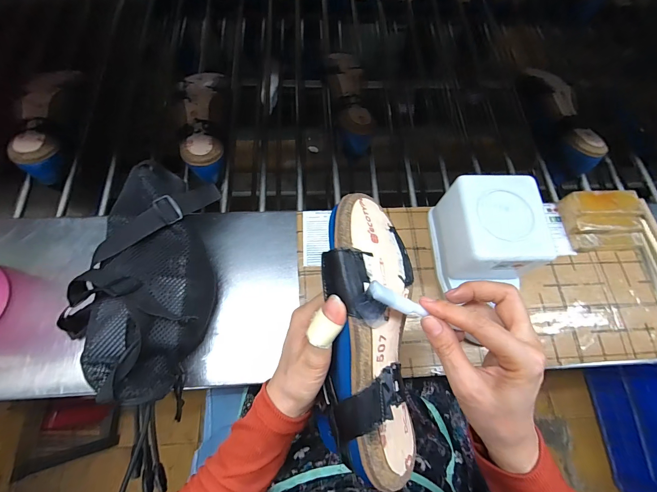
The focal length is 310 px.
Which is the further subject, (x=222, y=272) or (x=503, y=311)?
(x=222, y=272)

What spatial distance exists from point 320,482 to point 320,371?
17.5cm

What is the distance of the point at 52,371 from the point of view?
373mm

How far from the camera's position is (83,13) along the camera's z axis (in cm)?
67.4

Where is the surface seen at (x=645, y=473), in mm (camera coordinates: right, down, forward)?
(968, 695, 943)

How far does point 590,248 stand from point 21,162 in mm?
852

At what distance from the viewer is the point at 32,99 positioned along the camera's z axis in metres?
0.51

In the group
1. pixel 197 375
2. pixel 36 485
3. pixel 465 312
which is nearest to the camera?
pixel 465 312

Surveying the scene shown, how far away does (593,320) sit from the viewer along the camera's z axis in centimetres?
41.6

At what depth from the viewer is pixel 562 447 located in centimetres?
109.1

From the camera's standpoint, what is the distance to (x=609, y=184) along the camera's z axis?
574 mm

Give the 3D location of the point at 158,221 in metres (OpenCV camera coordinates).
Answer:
(-0.190, -0.028, 0.346)

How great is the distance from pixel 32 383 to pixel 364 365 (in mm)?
406

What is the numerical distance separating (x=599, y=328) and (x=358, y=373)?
15.29 inches

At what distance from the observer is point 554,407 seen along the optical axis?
112.6 cm

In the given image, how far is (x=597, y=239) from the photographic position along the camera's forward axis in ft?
1.46

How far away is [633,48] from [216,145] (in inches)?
38.34

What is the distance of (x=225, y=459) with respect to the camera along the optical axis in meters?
0.26

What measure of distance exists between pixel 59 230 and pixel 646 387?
59.71 inches

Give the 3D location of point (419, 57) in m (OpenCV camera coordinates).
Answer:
(0.258, -0.537, 0.878)

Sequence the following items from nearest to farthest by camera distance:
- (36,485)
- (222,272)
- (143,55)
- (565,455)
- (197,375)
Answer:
(197,375), (222,272), (143,55), (36,485), (565,455)

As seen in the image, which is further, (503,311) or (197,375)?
(197,375)
